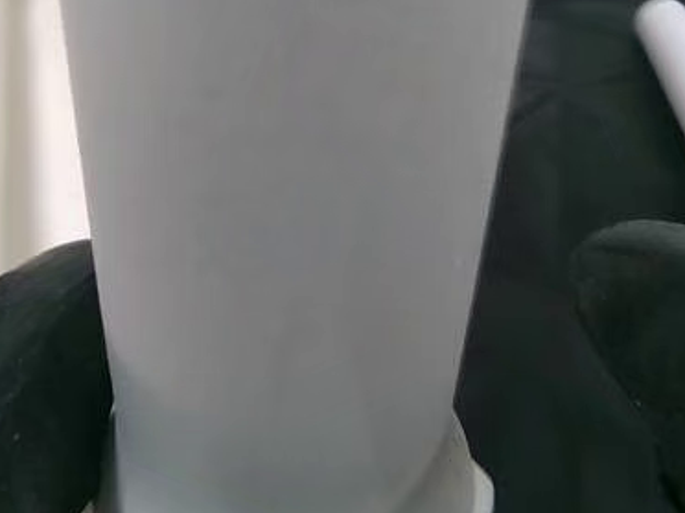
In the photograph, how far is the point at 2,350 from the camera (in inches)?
2.63

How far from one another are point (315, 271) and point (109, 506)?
0.039 metres

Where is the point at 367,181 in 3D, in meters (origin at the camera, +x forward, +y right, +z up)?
(0.056, 0.002, 0.006)

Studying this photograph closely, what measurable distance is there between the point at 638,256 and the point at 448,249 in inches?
1.38

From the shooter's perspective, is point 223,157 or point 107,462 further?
point 107,462

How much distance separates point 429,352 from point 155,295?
25mm

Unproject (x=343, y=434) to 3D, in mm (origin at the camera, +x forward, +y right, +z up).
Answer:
(67, 0, -15)

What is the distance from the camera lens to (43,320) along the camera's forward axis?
70 millimetres

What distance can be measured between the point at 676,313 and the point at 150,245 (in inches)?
2.20

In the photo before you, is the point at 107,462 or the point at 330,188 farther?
the point at 107,462

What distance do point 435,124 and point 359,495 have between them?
0.118ft

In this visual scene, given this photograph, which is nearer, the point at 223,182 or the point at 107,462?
the point at 223,182

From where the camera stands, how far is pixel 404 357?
0.217ft

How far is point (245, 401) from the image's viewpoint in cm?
6.3

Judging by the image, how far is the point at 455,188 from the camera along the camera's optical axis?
6.1 cm

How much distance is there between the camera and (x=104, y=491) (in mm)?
78

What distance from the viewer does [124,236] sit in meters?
0.060

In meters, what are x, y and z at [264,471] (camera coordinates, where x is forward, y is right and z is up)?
(0.067, -0.007, -0.019)

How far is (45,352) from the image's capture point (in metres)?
0.068

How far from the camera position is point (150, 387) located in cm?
6.7
